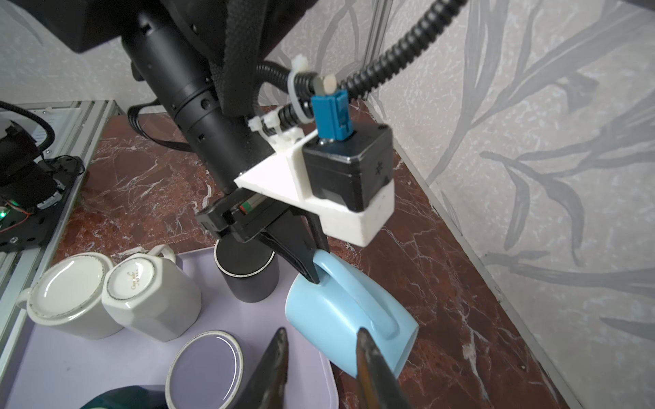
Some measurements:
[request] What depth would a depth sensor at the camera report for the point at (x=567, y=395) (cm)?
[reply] Approximately 34.4 cm.
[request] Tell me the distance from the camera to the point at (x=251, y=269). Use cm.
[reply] Approximately 28.9 cm.
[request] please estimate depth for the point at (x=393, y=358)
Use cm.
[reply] Approximately 17.0 cm.
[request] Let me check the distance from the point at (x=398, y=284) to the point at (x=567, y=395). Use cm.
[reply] Approximately 27.8 cm.
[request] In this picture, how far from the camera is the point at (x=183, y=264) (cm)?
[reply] Approximately 37.8 cm.
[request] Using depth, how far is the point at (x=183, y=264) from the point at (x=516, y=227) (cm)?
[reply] Approximately 57.1 cm.
